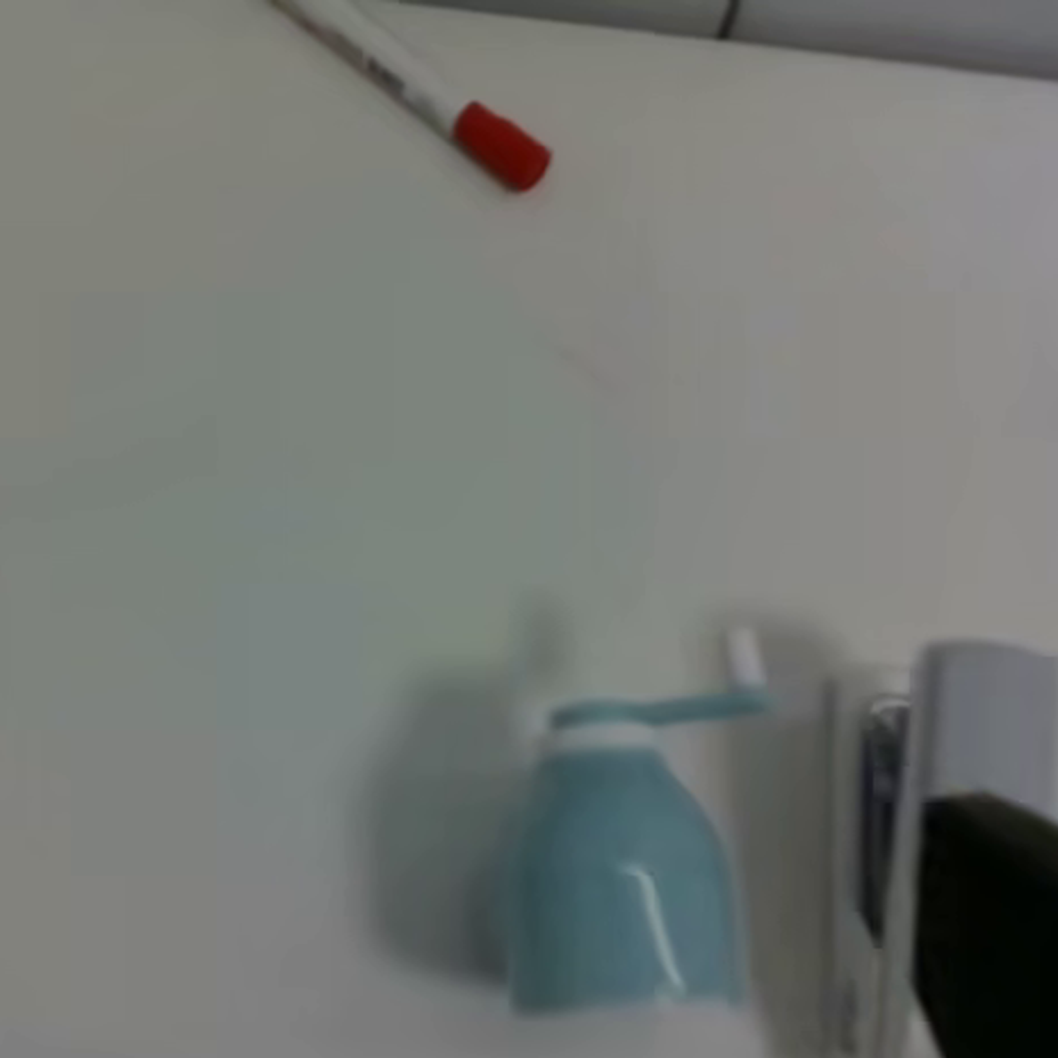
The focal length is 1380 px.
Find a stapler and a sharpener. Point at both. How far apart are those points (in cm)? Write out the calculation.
Stapler: pixel (899, 824), depth: about 39.1 cm
Sharpener: pixel (619, 876), depth: about 35.1 cm
Difference in the image plane: about 8.6 cm
Depth difference = 39.1 - 35.1 = 4.0 cm
Distance = sqrt(difference in the image plane^2 + depth difference^2) = sqrt(8.6^2 + 4.0^2) = 9.5 cm
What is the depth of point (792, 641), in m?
0.46
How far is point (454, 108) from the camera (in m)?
0.53
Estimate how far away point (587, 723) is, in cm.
38.2
